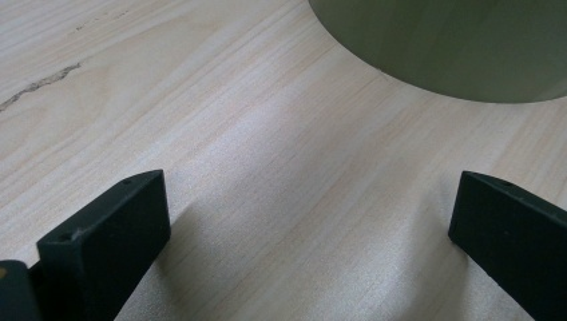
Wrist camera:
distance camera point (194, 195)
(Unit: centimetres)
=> 10.3 centimetres
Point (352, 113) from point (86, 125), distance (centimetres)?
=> 10.8 centimetres
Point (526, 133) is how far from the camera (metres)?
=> 0.115 metres
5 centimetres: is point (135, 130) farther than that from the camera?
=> yes
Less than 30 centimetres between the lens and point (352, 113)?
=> yes
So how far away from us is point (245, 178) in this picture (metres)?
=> 0.106 metres
